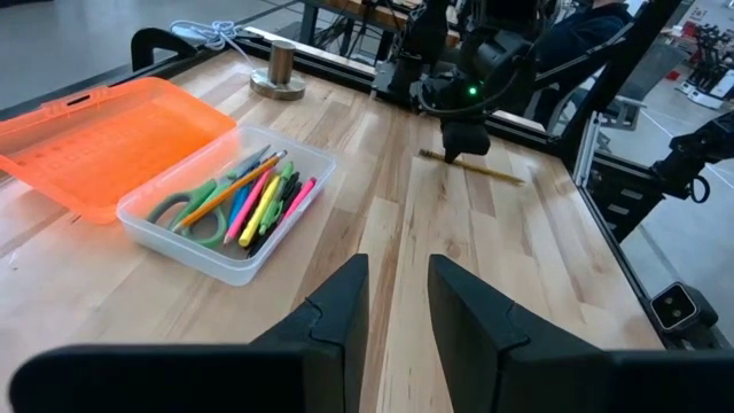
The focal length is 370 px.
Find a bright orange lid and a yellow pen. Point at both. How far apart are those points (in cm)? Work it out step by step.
Bright orange lid: at (85, 148), depth ≈ 38.4 cm
Yellow pen: at (254, 224), depth ≈ 35.8 cm
Gap in the image plane ≈ 20.1 cm
Depth gap = 38.4 − 35.8 = 2.6 cm
Distance = √(gap in the image plane² + depth gap²) = √(20.1² + 2.6²) = 20.3 cm
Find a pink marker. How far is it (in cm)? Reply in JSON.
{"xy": [310, 184], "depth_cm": 44.8}
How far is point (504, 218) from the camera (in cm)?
53.0
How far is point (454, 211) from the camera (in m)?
0.509
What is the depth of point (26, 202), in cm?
33.1
